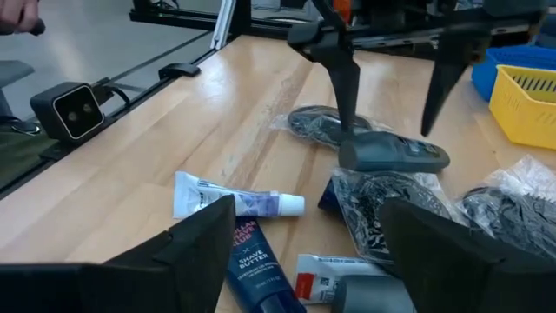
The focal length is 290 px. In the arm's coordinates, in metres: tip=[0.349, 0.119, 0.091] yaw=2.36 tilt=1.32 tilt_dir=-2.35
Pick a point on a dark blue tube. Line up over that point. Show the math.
Dark blue tube: at (256, 269)
Where the gripper would land: (295, 301)
Gap right in the picture ≈ -0.020 m
Gap up in the picture ≈ 0.016 m
Picture right, in the arm's axes = (cos(yaw), sin(yaw)) = (cos(2.36), sin(2.36)) = (-0.710, 0.704)
Picture up, in the arm's axes = (-sin(yaw), cos(yaw)) = (-0.704, -0.710)
Move = gap right * picture right + gap up * picture up = -0.020 * (-0.710, 0.704) + 0.016 * (-0.704, -0.710) = (0.003, -0.025) m
New position = tip + move = (0.349, 0.119) + (0.003, -0.025) = (0.352, 0.094) m
Length of the move = sqrt(0.003^2 + (-0.025)^2) = 0.025 m
Lined up already (within 0.02 m)? 0.025 >= 0.02, so no
